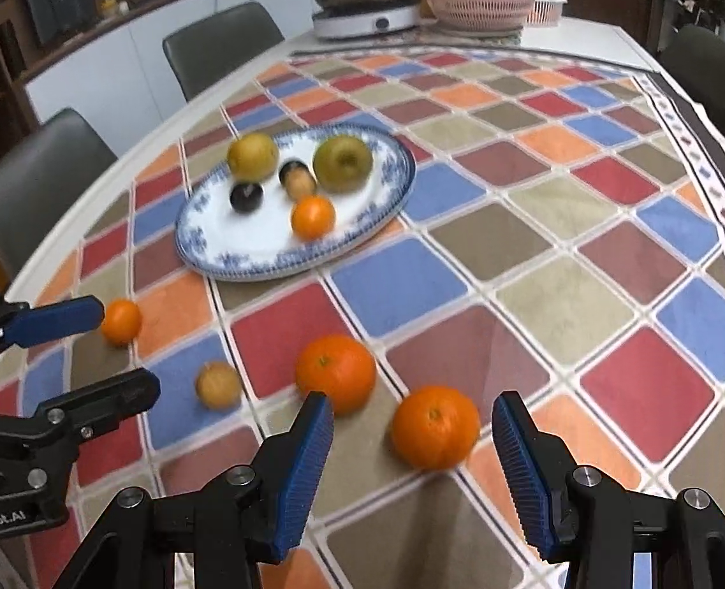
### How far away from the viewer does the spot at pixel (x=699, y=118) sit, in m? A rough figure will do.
Its depth is about 0.36m.

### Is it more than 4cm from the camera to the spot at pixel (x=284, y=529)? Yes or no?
yes

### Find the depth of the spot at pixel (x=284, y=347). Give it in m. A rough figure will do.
Approximately 0.24m.

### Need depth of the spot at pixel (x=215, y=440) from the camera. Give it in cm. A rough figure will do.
It's about 20cm away.

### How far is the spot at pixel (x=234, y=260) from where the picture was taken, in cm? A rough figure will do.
About 28cm from the camera.

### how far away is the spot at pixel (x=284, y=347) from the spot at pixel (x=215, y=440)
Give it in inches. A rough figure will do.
Around 3in, point to point.

